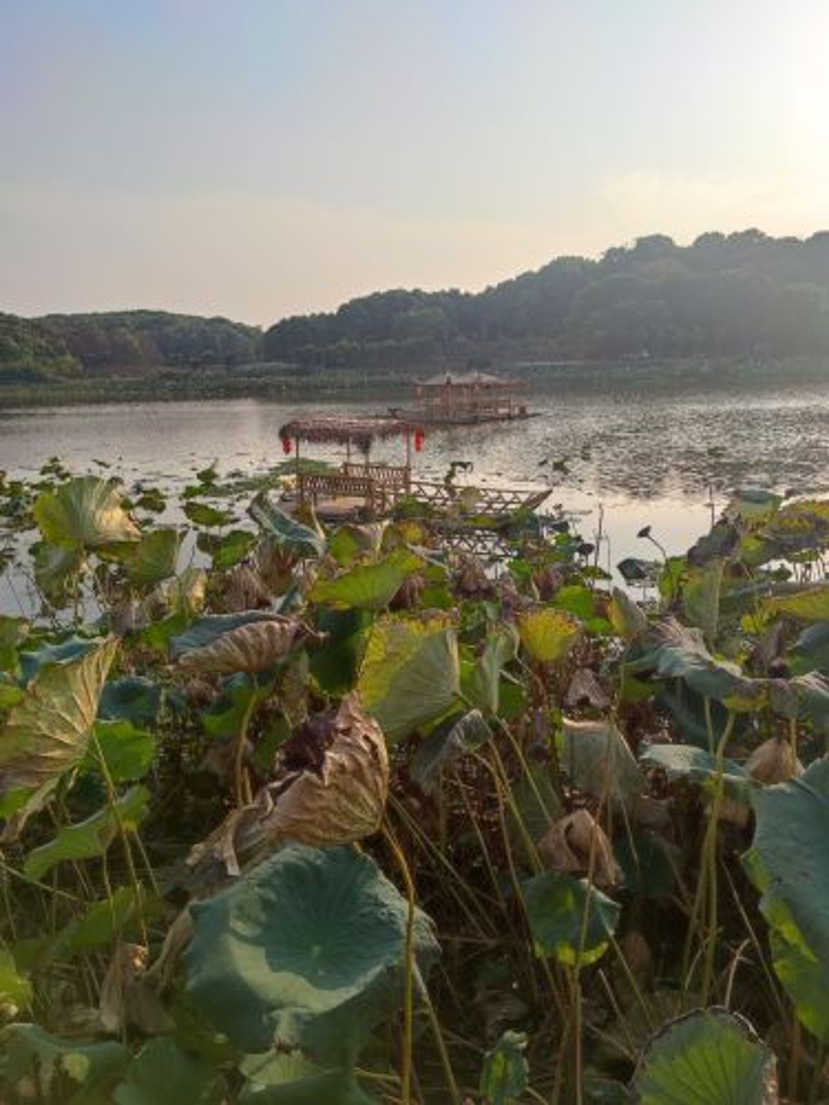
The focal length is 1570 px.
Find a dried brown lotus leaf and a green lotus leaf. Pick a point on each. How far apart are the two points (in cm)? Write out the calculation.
Dried brown lotus leaf: pixel (312, 794), depth ≈ 256.5 cm
Green lotus leaf: pixel (303, 953), depth ≈ 264.3 cm
Gap across the image ≈ 28.1 cm
Depth gap = 264.3 − 256.5 = 7.8 cm
Straight-line distance = √(gap across the image² + depth gap²) = √(28.1² + 7.8²) = 29.2 cm
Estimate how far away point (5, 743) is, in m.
2.928
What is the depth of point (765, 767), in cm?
316.9
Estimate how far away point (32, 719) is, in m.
2.927
